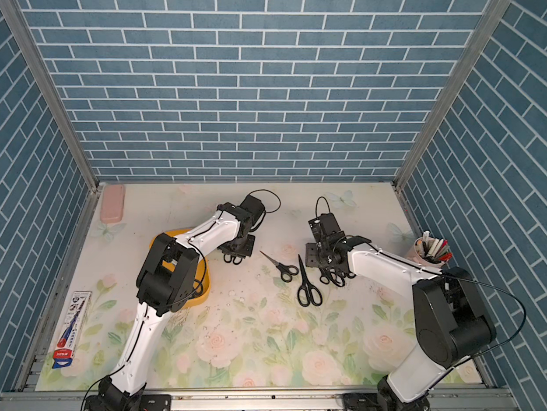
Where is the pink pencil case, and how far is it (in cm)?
(112, 204), 113.6 cm
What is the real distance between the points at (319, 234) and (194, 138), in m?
0.57
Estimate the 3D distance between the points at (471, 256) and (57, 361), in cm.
114.8
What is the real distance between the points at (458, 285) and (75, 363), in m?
0.87
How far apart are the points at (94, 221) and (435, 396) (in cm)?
111.7
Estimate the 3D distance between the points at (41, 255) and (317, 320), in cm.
81.1
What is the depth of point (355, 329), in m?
0.89
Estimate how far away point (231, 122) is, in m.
1.07
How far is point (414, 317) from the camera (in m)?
0.51
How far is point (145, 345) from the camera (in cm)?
62.3
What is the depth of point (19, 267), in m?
0.84
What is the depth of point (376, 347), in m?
0.85
